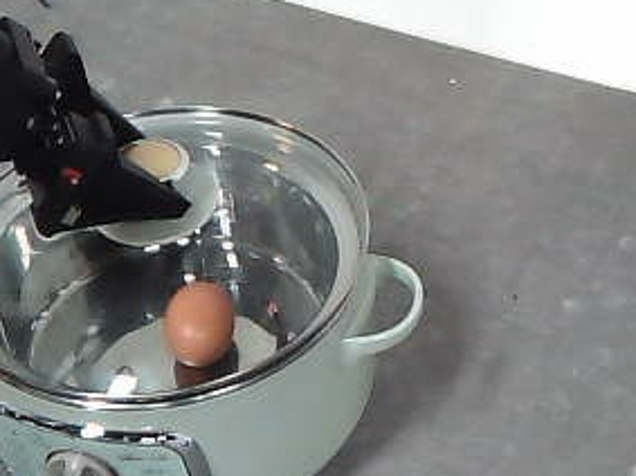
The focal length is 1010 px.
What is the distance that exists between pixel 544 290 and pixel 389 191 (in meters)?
0.154

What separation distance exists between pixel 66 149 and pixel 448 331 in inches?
11.98

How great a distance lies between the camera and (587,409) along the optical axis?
645 mm

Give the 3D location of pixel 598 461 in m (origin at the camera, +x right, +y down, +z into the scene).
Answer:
(0.175, 0.140, 0.616)

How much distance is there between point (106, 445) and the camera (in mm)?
512

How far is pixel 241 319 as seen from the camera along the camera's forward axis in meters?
0.662

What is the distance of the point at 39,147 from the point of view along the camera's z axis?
517 mm

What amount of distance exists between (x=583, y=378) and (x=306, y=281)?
19.8 cm

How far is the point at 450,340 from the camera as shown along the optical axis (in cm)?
69.4

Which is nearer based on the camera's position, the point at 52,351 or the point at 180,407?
the point at 180,407

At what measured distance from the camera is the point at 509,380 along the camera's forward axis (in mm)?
665

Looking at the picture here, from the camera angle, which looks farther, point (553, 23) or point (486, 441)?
point (553, 23)

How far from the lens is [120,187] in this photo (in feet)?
1.736

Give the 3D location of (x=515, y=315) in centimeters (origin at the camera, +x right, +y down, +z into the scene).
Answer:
(14.0, 5.5, 70.6)

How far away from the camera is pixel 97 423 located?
0.510m

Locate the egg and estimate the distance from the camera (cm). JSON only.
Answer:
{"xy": [198, 322], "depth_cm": 60.4}

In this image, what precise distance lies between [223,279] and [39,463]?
180mm

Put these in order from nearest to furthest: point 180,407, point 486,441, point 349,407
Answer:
point 180,407
point 349,407
point 486,441
